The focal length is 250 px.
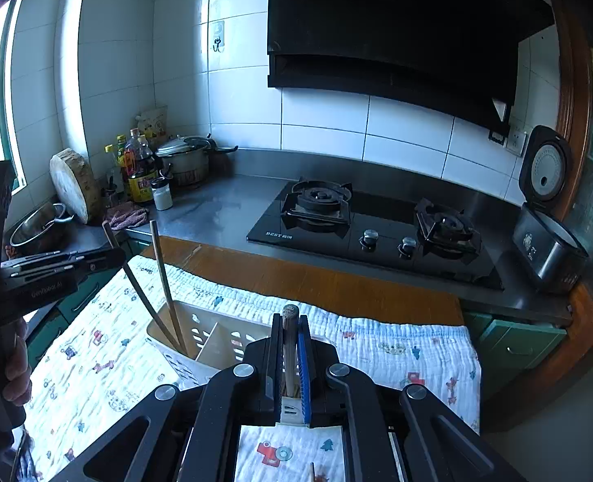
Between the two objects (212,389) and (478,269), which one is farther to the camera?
(478,269)

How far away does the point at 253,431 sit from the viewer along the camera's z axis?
0.259m

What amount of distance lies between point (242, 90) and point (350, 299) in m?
0.896

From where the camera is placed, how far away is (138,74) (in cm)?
79.8

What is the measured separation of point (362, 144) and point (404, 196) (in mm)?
262

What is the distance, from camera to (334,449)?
24.0 centimetres

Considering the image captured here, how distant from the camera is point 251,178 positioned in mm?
1030

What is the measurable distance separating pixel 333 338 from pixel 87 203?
0.850 metres

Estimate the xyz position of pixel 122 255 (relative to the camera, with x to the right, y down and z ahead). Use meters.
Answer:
(-0.162, 0.010, 0.194)

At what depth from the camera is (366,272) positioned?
57.7 centimetres

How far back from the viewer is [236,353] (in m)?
0.289

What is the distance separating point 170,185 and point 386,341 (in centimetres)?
96.7

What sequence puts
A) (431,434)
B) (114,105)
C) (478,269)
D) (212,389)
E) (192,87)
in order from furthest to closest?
(192,87) > (114,105) > (478,269) > (212,389) > (431,434)

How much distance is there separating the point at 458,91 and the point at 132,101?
131.0 centimetres

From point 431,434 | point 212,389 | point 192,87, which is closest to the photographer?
point 431,434

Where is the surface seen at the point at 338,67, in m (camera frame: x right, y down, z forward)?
(0.150, -0.601, 0.708)

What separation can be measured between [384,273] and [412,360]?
0.820 ft

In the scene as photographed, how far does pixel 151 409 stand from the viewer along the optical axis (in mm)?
51

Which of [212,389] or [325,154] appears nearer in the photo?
[212,389]

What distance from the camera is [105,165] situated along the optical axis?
78.7 centimetres

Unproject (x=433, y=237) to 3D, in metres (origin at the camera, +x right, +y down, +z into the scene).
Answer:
(0.414, -0.017, 0.683)

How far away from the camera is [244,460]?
0.728ft

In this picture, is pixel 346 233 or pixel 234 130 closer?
pixel 346 233
